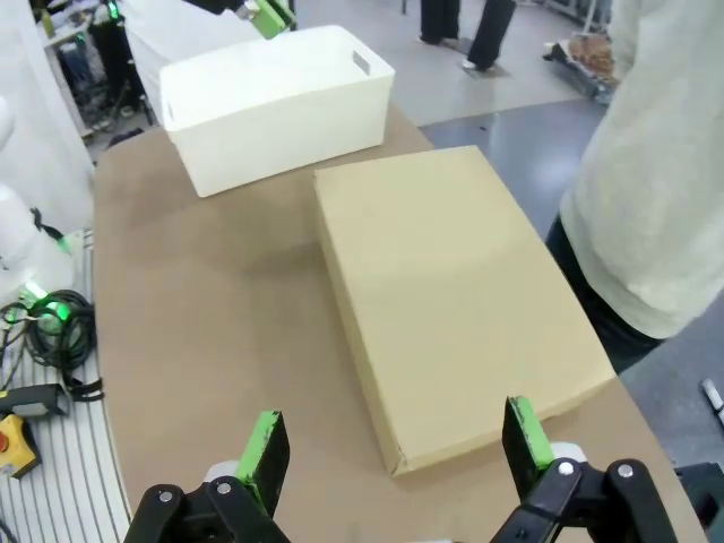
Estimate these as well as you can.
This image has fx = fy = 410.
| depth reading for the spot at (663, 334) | 0.531 meters |
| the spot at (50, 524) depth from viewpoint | 0.418 meters |
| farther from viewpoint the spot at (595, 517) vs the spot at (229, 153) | the spot at (229, 153) |
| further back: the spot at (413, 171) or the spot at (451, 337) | the spot at (413, 171) |
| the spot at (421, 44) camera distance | 2.996 meters |
